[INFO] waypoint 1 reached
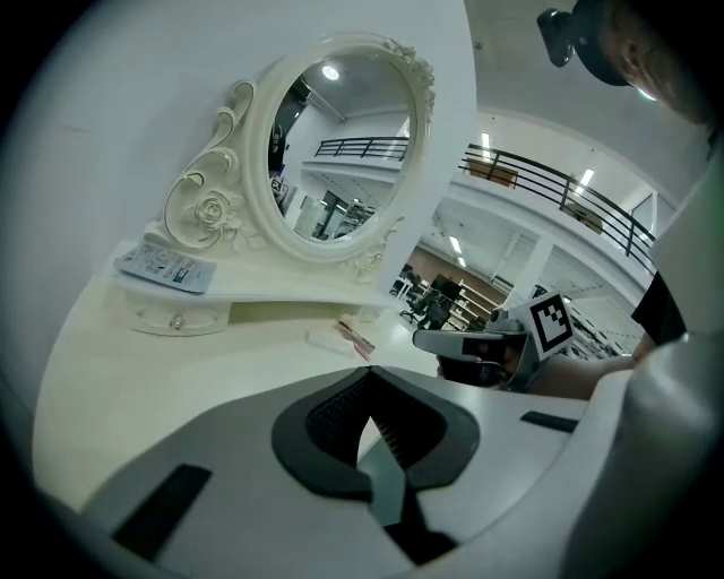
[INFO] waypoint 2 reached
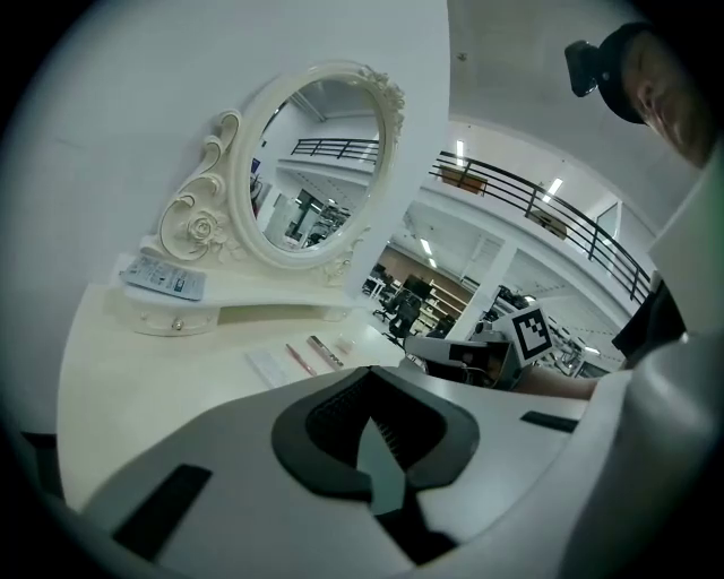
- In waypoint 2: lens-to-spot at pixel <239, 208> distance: 12 inches.
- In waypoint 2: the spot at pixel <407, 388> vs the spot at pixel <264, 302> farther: The spot at pixel <264, 302>.
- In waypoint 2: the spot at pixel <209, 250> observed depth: 12 inches.
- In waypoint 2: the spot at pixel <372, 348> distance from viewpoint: 26 inches.
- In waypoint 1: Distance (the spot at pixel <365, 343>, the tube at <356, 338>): 1 inch.
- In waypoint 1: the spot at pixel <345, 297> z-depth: 19 inches.
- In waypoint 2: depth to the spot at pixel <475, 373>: 7 inches.
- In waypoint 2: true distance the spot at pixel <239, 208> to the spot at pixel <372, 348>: 25 inches.
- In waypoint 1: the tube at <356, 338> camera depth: 18 inches.
